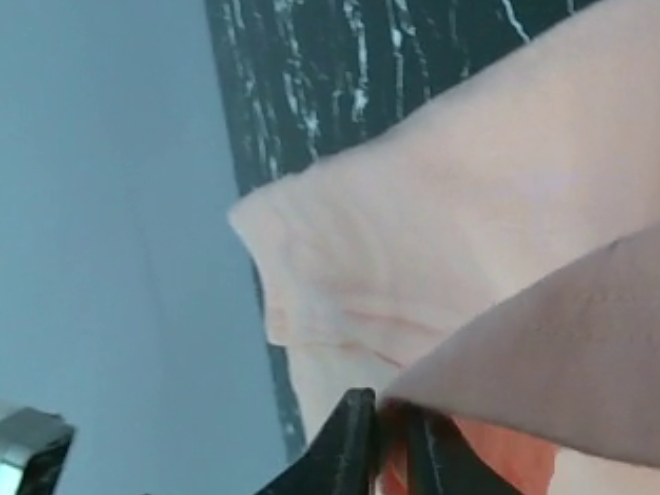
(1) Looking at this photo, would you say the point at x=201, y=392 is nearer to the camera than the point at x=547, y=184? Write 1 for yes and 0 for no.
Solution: 0
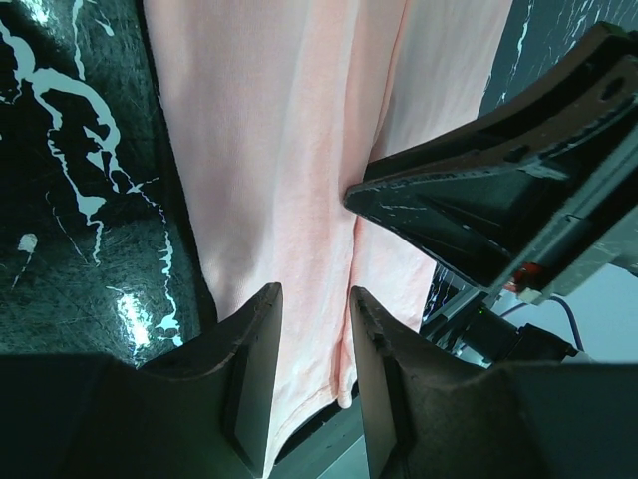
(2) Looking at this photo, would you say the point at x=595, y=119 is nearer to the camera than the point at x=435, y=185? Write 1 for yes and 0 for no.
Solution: 1
